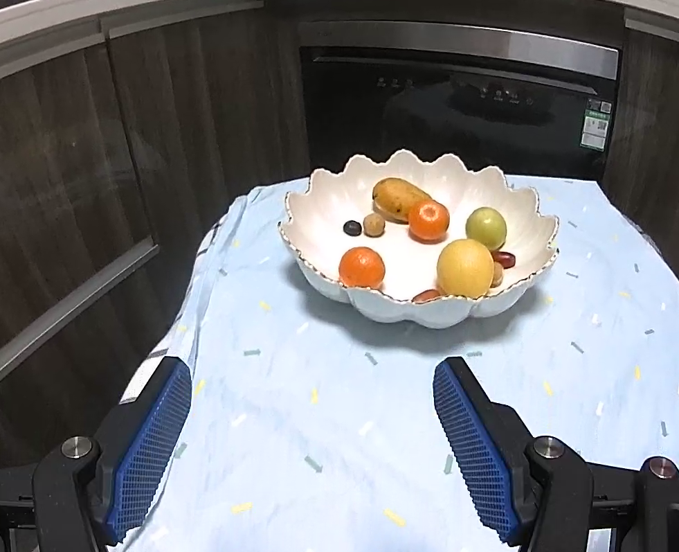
The range offset of the large yellow fruit at (465, 268) beyond the tabletop at (317, 474) is four inches.
The scene depth at the mango at (399, 197) is nineteen inches.
Checking the green fruit at (486, 228) against the spot at pixel (540, 393), the farther from the camera turns out to be the green fruit at (486, 228).
The photo places the bowl at (524, 225) at a depth of seventeen inches.
In the comparison between the spot at pixel (64, 406) and the spot at pixel (46, 185), the closer to the camera is the spot at pixel (46, 185).
When the spot at pixel (117, 444) and the spot at pixel (340, 514) are compared by distance to the camera, the closer is the spot at pixel (117, 444).
Seen from the camera, the spot at pixel (673, 251) lies at a depth of twenty-four inches.
From the lens, the spot at pixel (372, 481) is about ten inches away.
